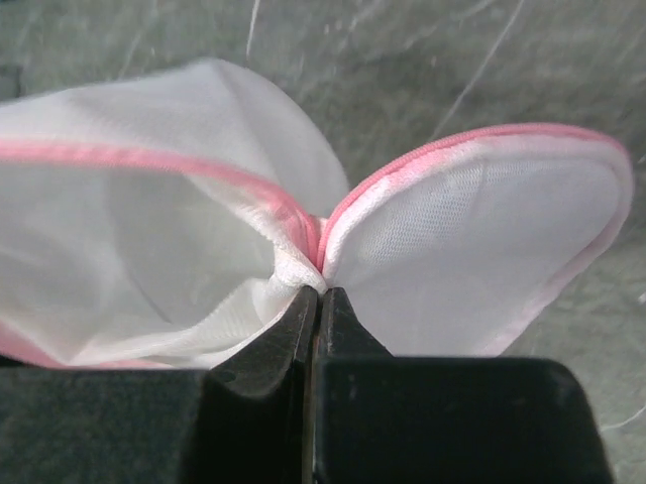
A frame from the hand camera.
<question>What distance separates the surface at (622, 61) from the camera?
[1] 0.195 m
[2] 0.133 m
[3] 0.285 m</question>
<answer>3</answer>
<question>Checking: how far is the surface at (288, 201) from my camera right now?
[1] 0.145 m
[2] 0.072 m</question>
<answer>1</answer>
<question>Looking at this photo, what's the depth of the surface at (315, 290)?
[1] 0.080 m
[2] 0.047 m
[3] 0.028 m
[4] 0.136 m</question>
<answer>4</answer>
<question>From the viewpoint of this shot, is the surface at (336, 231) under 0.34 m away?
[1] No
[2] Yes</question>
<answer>2</answer>
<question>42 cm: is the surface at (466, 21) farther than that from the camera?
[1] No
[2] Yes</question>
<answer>1</answer>
